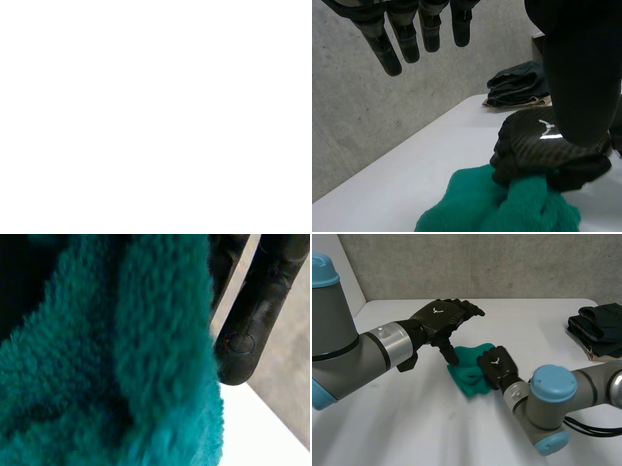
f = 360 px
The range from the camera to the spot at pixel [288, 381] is 61.8 cm.
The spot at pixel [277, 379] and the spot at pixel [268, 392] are 2.8 cm apart.
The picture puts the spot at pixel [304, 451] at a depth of 55.0 cm.
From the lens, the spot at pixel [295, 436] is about 59.9 cm away.
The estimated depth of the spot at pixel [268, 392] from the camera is 63.1 cm.
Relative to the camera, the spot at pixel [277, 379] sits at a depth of 62.6 cm.
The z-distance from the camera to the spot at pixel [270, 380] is 63.2 cm.
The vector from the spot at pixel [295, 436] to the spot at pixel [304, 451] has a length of 5.1 cm.
